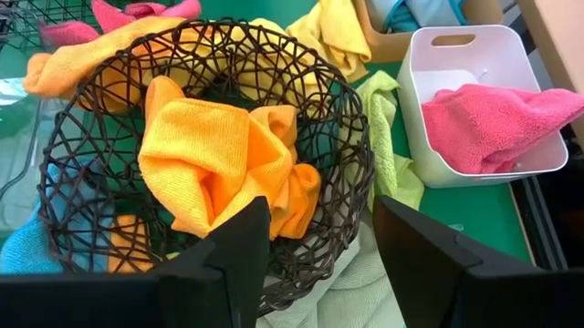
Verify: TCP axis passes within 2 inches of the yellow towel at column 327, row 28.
no
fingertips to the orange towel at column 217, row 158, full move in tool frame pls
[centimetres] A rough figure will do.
7 to the left, 3 down, 14 forward
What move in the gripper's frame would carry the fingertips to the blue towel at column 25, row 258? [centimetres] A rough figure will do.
22 to the left, 9 down, 9 forward
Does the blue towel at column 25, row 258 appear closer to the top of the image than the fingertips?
no
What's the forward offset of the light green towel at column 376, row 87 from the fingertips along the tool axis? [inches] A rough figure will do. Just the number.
9
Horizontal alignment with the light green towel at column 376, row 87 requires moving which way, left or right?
right
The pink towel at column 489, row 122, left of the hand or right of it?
right
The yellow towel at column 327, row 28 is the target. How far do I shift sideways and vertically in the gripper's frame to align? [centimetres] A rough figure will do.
4 to the right, 9 up
